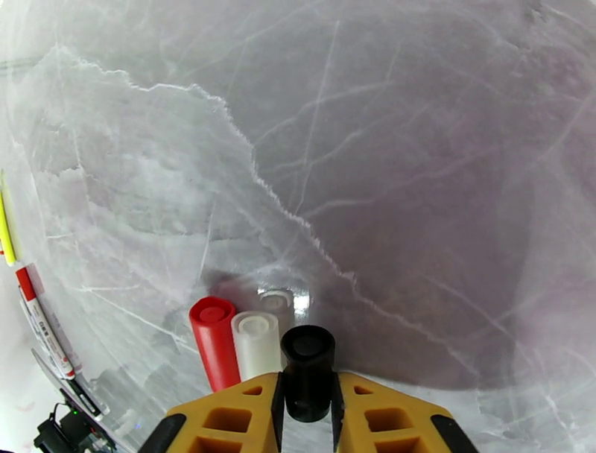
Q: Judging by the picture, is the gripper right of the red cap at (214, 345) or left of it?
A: right
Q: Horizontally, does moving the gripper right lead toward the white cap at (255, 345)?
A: nope
